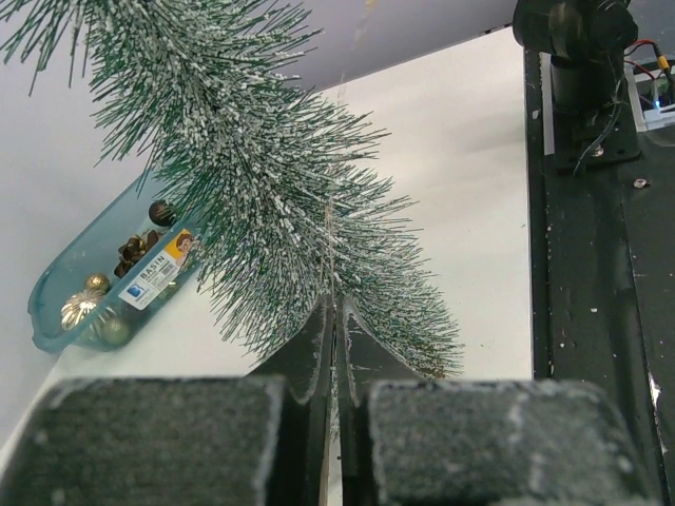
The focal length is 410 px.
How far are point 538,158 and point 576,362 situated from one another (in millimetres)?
233

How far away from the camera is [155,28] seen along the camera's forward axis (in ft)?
0.460

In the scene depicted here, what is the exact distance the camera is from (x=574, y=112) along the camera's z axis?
0.433 metres

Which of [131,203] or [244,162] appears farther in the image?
[131,203]

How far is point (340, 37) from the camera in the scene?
768mm

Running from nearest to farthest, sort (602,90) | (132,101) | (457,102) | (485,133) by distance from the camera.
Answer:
(132,101) < (602,90) < (485,133) < (457,102)

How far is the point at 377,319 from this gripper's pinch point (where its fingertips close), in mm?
76

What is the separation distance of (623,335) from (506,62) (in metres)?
0.425

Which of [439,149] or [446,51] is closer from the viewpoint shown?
[439,149]

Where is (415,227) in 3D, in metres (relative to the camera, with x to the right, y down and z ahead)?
(0.084, -0.033, 0.468)

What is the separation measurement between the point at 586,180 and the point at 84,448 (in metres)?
0.451

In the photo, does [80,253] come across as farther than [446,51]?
Yes

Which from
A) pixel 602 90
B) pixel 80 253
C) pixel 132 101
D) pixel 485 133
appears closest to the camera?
pixel 132 101

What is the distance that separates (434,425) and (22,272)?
81.4cm

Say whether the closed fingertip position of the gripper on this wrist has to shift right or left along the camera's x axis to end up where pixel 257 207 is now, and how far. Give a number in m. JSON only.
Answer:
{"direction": "left", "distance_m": 0.034}

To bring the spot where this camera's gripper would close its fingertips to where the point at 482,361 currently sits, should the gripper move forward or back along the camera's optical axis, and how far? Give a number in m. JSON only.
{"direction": "forward", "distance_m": 0.193}

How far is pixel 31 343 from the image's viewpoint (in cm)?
65.7

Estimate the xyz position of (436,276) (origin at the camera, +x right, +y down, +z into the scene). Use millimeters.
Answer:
(95, 21, 414)

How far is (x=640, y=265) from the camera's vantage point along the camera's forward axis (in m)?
0.322

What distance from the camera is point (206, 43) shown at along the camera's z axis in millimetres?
146

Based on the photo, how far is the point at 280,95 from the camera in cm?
16.2

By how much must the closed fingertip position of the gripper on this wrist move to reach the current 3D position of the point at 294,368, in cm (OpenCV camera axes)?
(-0.8, 0.5, -6.6)

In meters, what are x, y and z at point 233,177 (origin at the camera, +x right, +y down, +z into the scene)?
(-0.045, -0.033, 0.172)

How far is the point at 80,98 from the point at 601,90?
2.724 ft

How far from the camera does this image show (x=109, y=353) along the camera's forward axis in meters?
0.609

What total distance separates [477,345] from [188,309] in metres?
0.402

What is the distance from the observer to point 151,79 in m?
0.147
